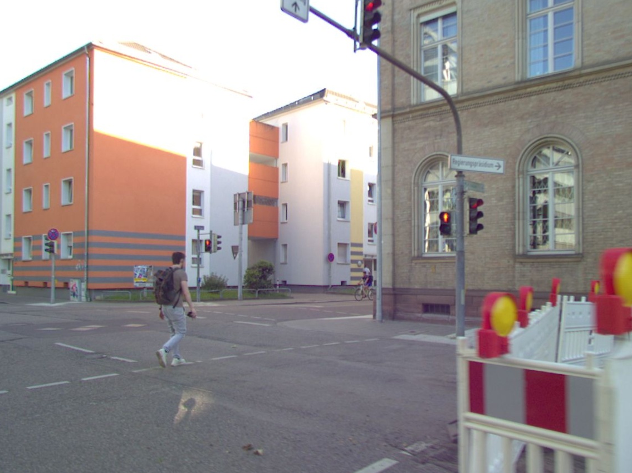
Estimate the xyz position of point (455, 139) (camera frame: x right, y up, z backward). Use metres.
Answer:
(3.77, 2.54, -15.08)

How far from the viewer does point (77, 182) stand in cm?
2833

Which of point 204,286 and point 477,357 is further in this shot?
point 204,286

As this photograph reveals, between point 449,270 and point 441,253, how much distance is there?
4.67 ft

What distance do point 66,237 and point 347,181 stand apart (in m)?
17.8

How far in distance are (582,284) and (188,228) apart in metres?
22.9

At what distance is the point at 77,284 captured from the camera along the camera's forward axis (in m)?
27.6

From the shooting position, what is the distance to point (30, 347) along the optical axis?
10500mm

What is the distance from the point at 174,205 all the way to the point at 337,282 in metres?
11.7

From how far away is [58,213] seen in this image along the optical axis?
2965 centimetres

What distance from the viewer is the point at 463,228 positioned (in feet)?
48.4

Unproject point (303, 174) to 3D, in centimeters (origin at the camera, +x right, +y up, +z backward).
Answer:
(-84, 400, -3730)

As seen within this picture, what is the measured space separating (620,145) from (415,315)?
652 cm

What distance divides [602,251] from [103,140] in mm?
23372

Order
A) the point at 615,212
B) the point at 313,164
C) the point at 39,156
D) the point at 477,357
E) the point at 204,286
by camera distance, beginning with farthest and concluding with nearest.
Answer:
the point at 313,164
the point at 39,156
the point at 204,286
the point at 615,212
the point at 477,357

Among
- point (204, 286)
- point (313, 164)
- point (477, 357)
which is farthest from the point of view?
point (313, 164)

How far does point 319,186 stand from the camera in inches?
1419

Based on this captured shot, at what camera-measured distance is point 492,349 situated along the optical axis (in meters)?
11.2

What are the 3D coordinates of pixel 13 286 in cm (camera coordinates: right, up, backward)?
(-1801, -291, -3316)

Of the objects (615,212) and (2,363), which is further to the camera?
(615,212)

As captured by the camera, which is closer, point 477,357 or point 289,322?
point 477,357

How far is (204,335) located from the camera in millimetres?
12757

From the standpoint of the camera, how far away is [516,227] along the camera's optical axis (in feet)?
45.2
